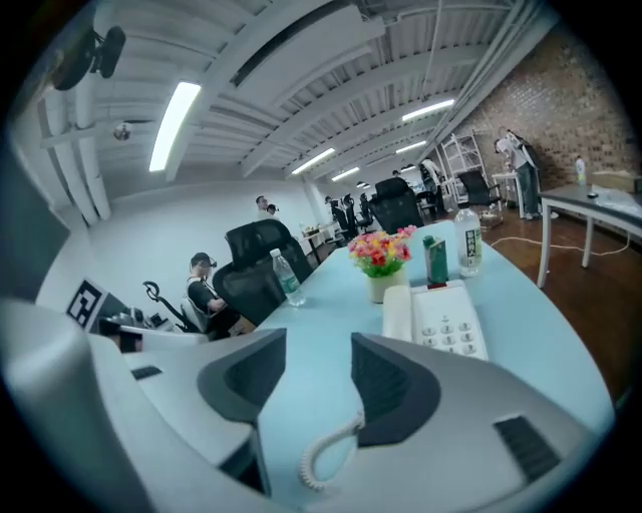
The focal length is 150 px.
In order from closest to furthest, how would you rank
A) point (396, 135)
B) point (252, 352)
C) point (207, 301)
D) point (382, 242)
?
point (252, 352) < point (382, 242) < point (207, 301) < point (396, 135)

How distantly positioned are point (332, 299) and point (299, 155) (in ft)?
13.810

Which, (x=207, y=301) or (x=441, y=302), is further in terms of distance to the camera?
(x=207, y=301)

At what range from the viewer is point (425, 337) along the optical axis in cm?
19.5

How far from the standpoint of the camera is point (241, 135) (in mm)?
2094

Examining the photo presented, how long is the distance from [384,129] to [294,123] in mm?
2909

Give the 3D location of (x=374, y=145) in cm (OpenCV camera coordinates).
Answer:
(158.5, -332.0, 382.6)

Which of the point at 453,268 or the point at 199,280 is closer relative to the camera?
the point at 453,268

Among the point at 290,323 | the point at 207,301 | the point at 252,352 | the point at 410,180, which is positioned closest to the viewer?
the point at 252,352

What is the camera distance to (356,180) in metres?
4.743

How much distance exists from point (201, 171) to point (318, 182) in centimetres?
369.6

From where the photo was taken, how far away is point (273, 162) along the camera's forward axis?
3.456 meters

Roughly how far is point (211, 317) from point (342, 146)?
4.400m

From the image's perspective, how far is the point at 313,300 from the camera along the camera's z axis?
0.559m

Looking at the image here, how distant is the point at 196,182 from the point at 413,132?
5683 mm

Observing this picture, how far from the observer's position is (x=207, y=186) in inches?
91.63

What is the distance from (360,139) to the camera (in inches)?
145.79

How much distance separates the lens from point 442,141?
130.34 inches

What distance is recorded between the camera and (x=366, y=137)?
3676 mm

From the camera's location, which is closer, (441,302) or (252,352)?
(252,352)

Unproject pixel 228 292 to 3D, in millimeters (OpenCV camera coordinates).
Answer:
(-345, 132, 501)

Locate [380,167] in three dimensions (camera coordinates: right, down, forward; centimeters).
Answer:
(191.4, -288.1, 434.4)

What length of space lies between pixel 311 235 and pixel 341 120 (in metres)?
2.823
